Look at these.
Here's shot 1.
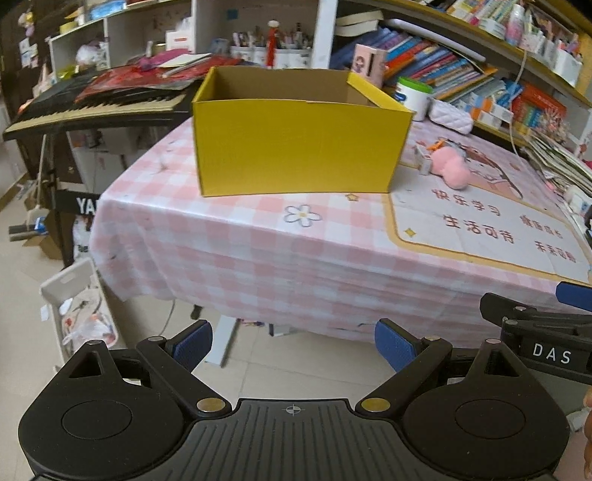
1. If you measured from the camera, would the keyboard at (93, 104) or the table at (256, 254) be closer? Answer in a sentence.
In the depth comparison of the keyboard at (93, 104) and the table at (256, 254), the closer one is the table.
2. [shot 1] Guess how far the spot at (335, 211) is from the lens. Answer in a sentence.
The depth at the spot at (335, 211) is 0.323 meters.
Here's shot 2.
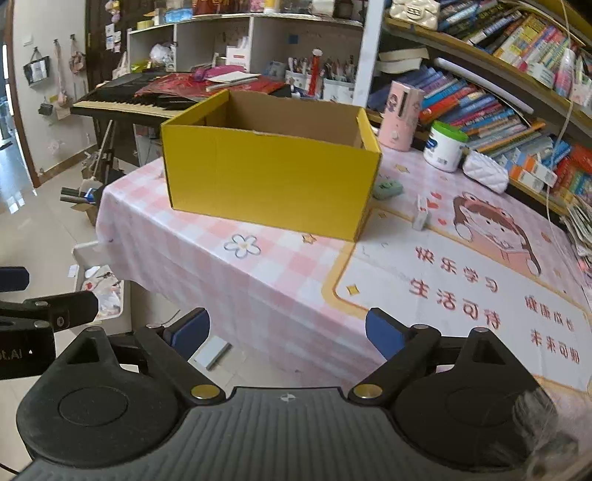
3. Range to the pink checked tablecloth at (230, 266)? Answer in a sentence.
The photo places the pink checked tablecloth at (230, 266) at a depth of 0.287 meters.
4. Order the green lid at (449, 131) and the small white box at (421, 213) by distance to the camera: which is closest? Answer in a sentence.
Of the green lid at (449, 131) and the small white box at (421, 213), the shallower in depth is the small white box.
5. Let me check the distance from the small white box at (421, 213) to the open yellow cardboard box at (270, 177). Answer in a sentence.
The real-world distance between the small white box at (421, 213) and the open yellow cardboard box at (270, 177) is approximately 0.216 meters.
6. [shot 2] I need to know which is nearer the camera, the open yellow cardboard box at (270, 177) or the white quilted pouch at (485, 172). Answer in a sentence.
In the depth comparison of the open yellow cardboard box at (270, 177) and the white quilted pouch at (485, 172), the closer one is the open yellow cardboard box.
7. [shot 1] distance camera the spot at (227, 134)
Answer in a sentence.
Along the camera's viewing axis, the spot at (227, 134) is 0.267 meters out.
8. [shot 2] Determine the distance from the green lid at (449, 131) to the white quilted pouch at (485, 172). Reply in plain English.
Straight-line distance, the green lid at (449, 131) to the white quilted pouch at (485, 172): 0.135 meters.
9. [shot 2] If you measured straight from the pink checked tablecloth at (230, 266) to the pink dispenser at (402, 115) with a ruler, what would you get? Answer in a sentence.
In the real scene, the pink checked tablecloth at (230, 266) and the pink dispenser at (402, 115) are separated by 0.526 meters, point to point.
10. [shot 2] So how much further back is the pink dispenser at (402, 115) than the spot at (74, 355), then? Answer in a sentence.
With the spot at (74, 355) set to zero depth, the pink dispenser at (402, 115) sits at 0.484 meters.
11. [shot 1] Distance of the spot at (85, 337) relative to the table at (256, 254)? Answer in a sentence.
Between the table at (256, 254) and the spot at (85, 337), the distance is 0.928 meters.
